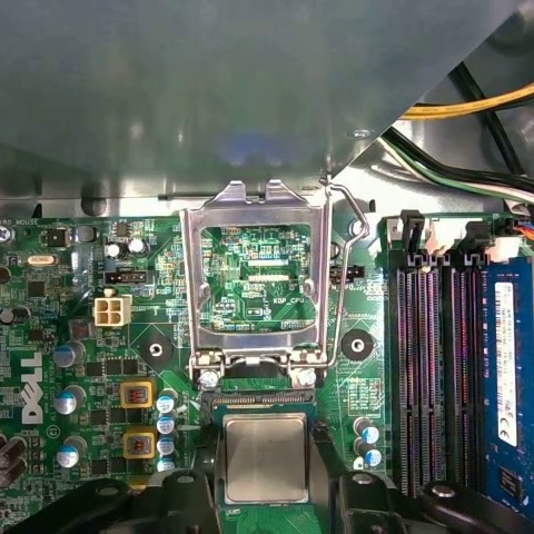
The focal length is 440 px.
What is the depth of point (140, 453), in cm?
15.6
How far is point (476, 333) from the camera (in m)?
0.16
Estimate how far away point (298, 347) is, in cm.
16.2
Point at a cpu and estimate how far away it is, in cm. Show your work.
Pixel: (265, 450)
Opposite edges: (264, 413), (264, 504)
Span in pixels = 504 - 413 = 91 px
True span ≈ 3.3 cm
Depth = focal length * true span / span in pixels = 440 * 3.3 / 91 = 16.0 cm
